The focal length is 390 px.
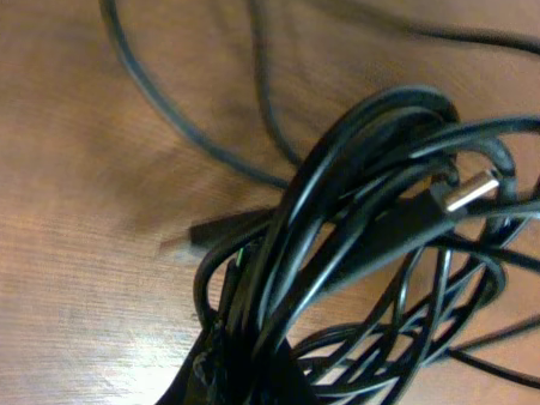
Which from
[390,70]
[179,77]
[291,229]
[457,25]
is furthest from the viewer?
[457,25]

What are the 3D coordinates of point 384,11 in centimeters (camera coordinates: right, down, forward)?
(5.7, -9.4, 19.4)

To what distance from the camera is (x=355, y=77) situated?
0.19 meters

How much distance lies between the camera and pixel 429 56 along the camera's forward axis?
0.716ft

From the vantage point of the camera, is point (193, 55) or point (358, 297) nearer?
point (193, 55)

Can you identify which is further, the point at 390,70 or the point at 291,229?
the point at 390,70

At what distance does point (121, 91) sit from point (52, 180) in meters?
0.04

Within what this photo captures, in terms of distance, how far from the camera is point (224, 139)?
0.16 m

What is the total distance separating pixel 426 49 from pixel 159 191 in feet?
0.54

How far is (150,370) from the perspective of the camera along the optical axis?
15.9 centimetres

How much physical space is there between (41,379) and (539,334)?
0.43 meters

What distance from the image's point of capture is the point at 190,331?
16.7cm

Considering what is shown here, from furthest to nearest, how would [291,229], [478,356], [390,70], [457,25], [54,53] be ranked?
[478,356] → [457,25] → [390,70] → [54,53] → [291,229]

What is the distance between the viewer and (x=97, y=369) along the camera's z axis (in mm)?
147

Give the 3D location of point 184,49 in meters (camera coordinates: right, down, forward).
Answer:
(-0.032, -0.056, 0.142)

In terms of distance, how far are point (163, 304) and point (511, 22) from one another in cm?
27.4

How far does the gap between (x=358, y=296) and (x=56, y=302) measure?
6.06 inches

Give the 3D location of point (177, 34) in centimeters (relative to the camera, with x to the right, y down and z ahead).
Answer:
(-3.4, -6.1, 14.0)

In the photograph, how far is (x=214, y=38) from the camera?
0.15 meters

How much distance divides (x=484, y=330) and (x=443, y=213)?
0.28 metres

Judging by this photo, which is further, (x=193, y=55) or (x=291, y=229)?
(x=193, y=55)

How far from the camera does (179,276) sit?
159 mm

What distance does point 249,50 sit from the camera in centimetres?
15.7
